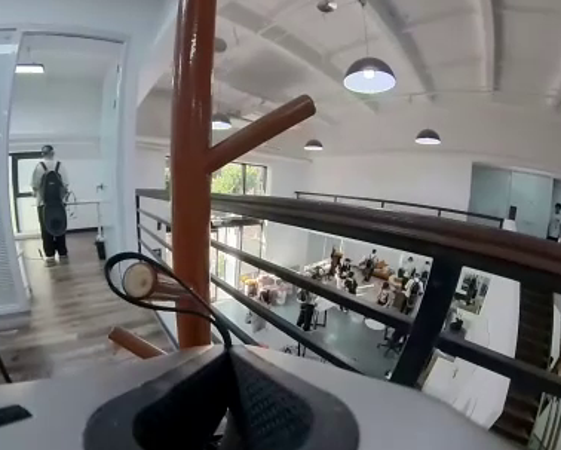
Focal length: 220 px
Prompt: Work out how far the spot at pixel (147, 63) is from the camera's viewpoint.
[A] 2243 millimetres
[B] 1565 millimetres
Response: [B] 1565 millimetres

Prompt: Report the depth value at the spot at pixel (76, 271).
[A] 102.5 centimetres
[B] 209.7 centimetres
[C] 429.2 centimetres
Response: [B] 209.7 centimetres

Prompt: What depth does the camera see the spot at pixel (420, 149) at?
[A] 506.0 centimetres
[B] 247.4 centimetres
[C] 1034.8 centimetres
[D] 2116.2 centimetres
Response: [A] 506.0 centimetres

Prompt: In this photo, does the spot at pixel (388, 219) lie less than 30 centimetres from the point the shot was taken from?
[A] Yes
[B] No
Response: [B] No

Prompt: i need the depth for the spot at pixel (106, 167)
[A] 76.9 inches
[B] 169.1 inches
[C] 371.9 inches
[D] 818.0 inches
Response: [A] 76.9 inches

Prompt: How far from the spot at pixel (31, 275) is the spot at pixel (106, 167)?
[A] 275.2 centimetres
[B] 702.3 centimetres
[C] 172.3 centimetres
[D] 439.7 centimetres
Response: [C] 172.3 centimetres

